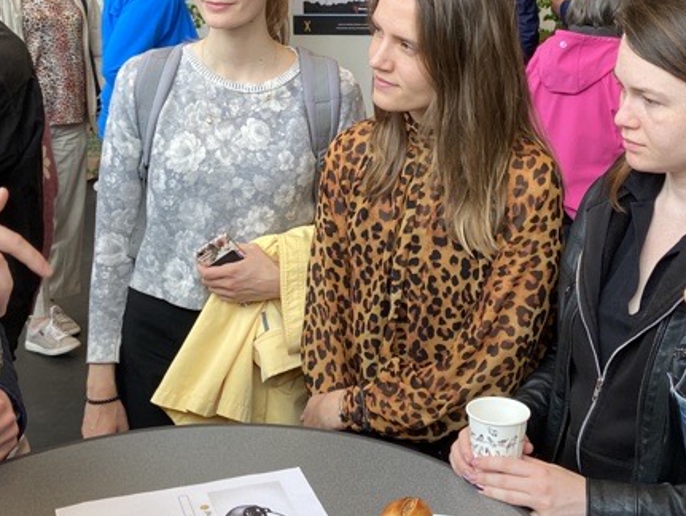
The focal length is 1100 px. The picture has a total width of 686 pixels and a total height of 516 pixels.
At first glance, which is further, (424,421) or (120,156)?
(120,156)

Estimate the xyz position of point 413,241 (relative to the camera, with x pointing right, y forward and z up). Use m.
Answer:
(0.12, 1.84, 0.03)

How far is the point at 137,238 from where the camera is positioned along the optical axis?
234cm

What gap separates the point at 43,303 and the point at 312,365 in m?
2.52

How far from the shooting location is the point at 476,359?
179 centimetres

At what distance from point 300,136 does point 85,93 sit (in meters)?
2.48

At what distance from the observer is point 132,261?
234cm

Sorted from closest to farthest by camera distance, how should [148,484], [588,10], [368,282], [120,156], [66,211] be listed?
[148,484], [368,282], [120,156], [588,10], [66,211]

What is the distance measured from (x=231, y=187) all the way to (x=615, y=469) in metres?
0.95

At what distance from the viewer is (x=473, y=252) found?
181 centimetres

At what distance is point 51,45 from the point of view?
14.1 ft

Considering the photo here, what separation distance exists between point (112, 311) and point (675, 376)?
1.22 meters

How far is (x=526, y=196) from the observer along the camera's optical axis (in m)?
1.81

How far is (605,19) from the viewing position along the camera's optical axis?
338cm

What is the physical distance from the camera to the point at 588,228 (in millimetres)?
1704

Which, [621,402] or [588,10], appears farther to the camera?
[588,10]

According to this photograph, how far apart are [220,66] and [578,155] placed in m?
1.39

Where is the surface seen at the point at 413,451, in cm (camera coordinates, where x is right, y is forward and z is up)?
(10, 164, -28)

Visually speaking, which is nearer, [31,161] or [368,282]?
[368,282]

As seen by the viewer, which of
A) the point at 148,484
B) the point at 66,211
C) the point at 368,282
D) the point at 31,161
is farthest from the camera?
the point at 66,211

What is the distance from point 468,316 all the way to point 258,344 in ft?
1.40

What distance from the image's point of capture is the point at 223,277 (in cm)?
202

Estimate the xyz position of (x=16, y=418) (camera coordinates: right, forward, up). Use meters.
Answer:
(-0.48, 1.67, -0.23)
